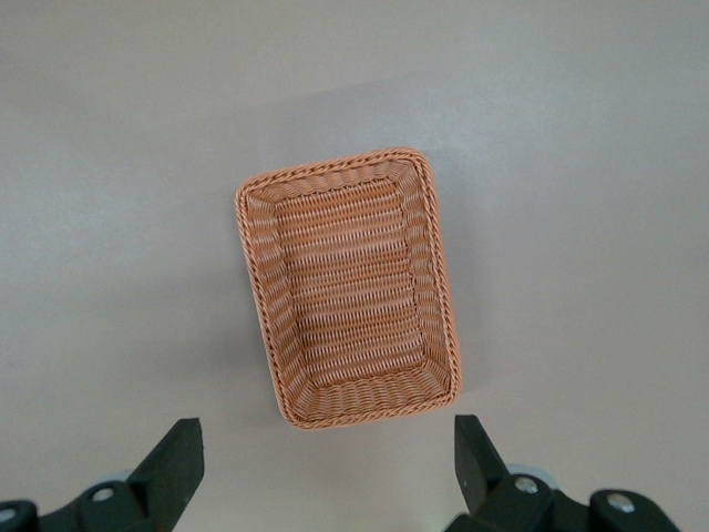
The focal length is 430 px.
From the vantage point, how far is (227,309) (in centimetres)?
61.2

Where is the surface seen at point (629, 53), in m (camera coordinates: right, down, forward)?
(0.352, -0.276, 0.547)

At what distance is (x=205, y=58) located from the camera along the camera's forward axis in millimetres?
560

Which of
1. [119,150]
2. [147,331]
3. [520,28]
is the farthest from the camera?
[147,331]

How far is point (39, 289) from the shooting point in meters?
0.615

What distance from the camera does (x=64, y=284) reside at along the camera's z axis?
0.612 m

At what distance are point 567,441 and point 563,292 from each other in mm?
229

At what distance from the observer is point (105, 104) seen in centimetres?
57.2

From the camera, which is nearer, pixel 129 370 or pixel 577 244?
pixel 577 244

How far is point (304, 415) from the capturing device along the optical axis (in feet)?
1.902

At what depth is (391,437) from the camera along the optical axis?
63.7 cm

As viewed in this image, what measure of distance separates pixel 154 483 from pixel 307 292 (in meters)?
0.487

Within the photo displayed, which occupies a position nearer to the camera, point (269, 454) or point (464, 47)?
point (464, 47)

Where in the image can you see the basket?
(345, 286)

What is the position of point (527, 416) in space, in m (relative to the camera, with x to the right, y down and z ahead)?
(0.251, 0.218, 0.628)

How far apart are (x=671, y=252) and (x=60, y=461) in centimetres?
94.9

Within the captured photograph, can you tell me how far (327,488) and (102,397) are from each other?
0.366m

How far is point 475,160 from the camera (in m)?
0.573
